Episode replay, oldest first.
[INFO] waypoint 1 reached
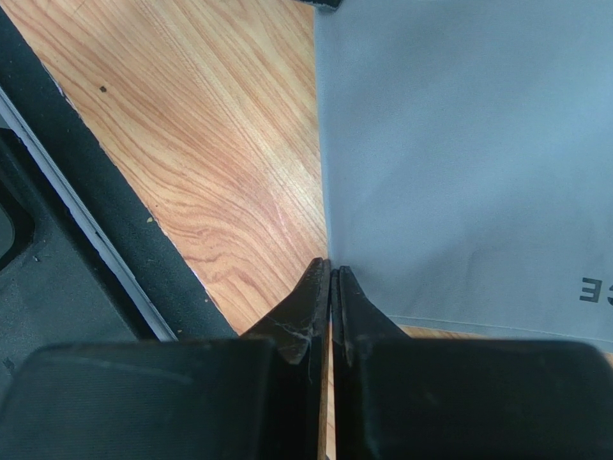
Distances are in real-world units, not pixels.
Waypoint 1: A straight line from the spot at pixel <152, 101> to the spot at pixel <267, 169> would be 57 millimetres long.
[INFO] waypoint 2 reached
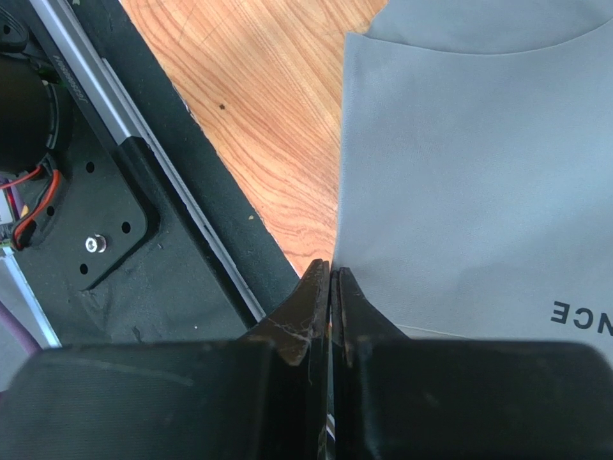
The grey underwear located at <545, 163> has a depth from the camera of 148 millimetres.
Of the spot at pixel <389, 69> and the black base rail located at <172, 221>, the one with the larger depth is the black base rail located at <172, 221>.
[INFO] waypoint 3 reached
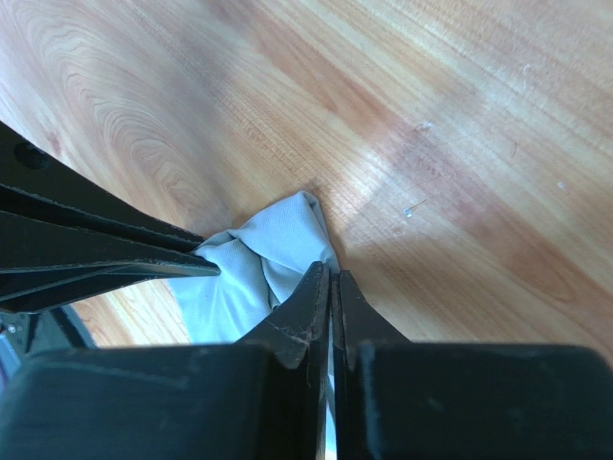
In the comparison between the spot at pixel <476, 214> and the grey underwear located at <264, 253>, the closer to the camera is the spot at pixel <476, 214>.
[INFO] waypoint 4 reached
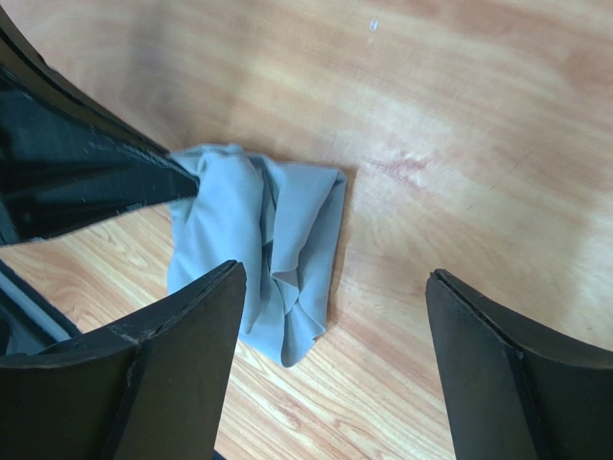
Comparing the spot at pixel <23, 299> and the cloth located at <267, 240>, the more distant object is the spot at pixel <23, 299>.
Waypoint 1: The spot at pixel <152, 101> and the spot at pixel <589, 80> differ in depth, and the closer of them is the spot at pixel <589, 80>.
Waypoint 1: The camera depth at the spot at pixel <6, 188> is 190 millimetres.
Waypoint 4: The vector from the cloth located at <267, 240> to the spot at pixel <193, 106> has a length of 84 millimetres.
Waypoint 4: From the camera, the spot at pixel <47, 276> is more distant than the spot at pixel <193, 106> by 92 millimetres.
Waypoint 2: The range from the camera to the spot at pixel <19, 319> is 271 millimetres.
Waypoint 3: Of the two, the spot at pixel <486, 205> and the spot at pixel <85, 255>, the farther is the spot at pixel <85, 255>.
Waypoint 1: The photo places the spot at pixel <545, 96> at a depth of 128 millimetres.
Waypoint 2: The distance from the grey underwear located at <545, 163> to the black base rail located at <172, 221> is 179 millimetres.
